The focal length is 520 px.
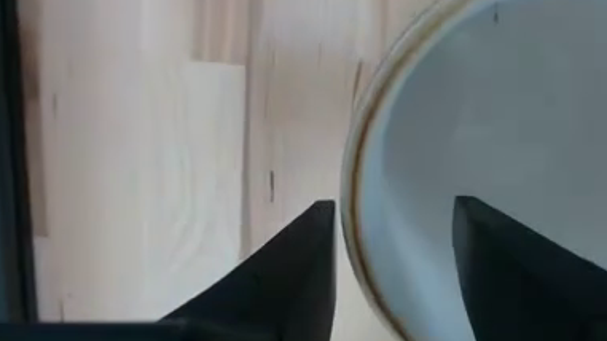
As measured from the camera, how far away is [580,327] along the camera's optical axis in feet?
0.190

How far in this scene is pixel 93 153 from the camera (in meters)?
0.230

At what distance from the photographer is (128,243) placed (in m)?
0.241

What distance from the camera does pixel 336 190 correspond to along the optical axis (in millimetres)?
221

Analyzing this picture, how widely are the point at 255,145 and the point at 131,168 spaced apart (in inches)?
2.21

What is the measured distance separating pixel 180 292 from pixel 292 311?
192mm

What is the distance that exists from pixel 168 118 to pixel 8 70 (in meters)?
0.067

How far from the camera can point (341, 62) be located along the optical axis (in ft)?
0.673

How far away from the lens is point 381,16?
19.8 centimetres

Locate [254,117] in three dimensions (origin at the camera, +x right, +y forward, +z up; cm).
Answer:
(-2.0, 21.6, 2.3)

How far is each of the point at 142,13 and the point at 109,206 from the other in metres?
0.086

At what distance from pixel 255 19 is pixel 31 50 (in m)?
0.096

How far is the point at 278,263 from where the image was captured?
0.250 feet

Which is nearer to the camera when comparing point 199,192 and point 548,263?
point 548,263

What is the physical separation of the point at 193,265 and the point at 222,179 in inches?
1.71

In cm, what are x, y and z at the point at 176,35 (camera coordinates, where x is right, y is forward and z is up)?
(-5.2, 21.1, 5.5)

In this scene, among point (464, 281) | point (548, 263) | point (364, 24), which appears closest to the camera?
point (548, 263)

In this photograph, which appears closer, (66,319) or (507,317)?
(507,317)

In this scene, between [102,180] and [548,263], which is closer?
[548,263]

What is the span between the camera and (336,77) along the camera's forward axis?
0.207m

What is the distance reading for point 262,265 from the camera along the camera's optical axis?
2.99 inches

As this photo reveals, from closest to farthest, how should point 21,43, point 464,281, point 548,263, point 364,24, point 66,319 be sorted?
point 548,263, point 464,281, point 364,24, point 21,43, point 66,319

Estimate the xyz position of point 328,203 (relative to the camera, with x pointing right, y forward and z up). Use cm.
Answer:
(0.6, 11.0, -0.7)
